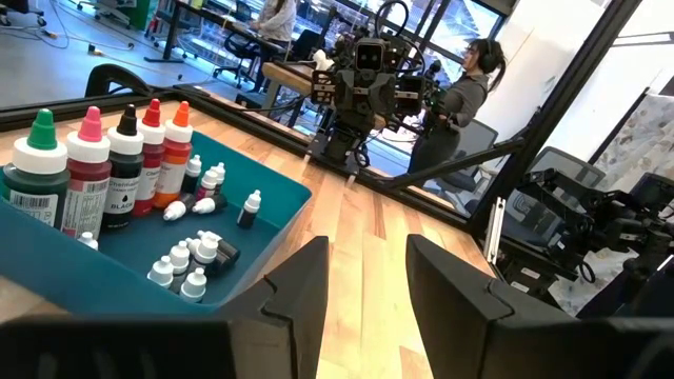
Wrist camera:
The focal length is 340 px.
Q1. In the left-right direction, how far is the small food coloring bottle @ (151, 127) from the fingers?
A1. Left 18.8 centimeters.

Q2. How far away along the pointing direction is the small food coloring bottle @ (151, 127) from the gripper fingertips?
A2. About 22.3 centimeters.

